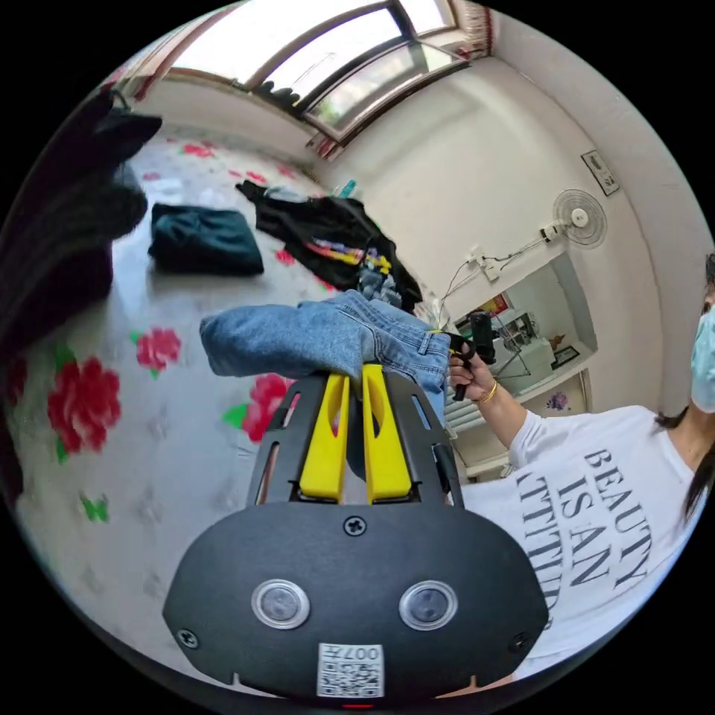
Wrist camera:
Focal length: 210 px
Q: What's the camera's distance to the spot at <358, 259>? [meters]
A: 0.514 meters
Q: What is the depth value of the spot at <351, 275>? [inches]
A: 20.2 inches
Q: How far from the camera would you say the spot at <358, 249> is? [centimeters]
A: 52.9 centimeters
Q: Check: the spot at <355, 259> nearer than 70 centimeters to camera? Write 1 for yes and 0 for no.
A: 1
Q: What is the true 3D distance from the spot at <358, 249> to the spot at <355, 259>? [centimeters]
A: 4.6 centimeters
